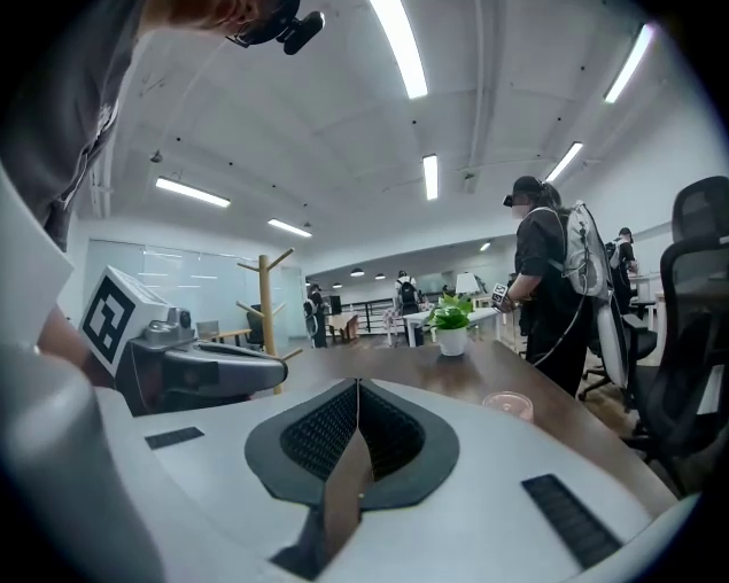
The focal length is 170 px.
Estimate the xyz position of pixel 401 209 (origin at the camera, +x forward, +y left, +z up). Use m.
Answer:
(4.356, -0.986, 2.200)

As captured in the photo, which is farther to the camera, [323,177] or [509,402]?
[323,177]

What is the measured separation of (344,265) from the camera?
5105 mm

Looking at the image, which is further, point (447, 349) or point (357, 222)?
point (357, 222)

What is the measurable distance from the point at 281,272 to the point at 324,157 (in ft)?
10.57

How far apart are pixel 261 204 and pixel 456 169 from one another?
14.858ft

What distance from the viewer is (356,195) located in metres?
4.01

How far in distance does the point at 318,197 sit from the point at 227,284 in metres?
2.91

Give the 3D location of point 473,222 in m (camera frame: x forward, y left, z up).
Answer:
(3.815, -2.752, 1.757)

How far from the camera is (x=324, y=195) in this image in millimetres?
3862

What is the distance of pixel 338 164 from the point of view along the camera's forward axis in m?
2.95

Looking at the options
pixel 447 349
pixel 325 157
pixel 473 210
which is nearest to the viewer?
pixel 447 349

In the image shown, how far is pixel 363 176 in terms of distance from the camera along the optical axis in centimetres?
334.2

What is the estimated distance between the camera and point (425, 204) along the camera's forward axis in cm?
413.4

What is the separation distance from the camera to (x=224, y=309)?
3031mm

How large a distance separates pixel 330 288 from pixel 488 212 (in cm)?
562.8

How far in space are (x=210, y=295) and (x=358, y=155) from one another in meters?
3.97

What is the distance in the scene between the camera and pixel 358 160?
2.89 metres

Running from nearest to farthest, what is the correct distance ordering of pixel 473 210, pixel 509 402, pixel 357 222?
1. pixel 509 402
2. pixel 473 210
3. pixel 357 222

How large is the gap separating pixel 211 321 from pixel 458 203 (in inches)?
227.18

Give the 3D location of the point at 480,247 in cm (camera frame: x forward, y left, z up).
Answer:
(509.0, -385.7, 147.7)

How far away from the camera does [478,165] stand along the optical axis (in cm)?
269.4

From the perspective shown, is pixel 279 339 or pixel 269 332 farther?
pixel 279 339
